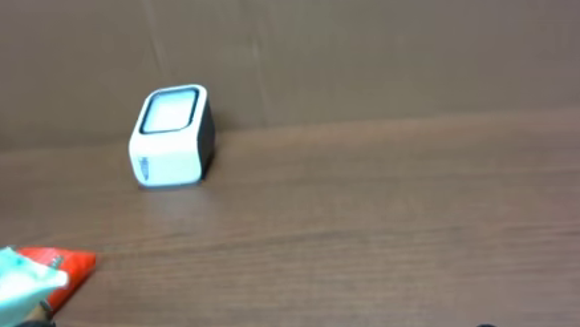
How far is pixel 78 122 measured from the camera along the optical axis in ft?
2.330

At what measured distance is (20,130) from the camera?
745 mm

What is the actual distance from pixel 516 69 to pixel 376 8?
188 millimetres

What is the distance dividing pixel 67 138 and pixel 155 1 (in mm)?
306

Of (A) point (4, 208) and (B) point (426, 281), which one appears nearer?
(B) point (426, 281)

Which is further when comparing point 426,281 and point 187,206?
point 187,206

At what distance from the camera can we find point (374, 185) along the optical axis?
0.464m

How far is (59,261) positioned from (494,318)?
0.357 metres

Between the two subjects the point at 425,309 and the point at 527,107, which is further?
the point at 527,107

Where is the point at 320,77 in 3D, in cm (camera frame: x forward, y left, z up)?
(59.8, -4.0, 11.6)

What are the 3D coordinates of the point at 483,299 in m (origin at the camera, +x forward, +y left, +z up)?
(0.309, -0.137, -0.097)

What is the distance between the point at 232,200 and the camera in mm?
481

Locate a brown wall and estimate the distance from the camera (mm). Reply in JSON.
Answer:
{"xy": [373, 29], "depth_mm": 557}

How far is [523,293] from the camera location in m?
0.310

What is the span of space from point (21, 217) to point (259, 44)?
1.257 ft

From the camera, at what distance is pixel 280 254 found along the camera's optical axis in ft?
1.264

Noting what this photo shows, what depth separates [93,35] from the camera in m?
0.630

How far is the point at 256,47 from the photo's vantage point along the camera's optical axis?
59.5cm

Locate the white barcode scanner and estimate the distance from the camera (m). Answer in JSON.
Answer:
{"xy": [170, 136], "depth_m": 0.512}
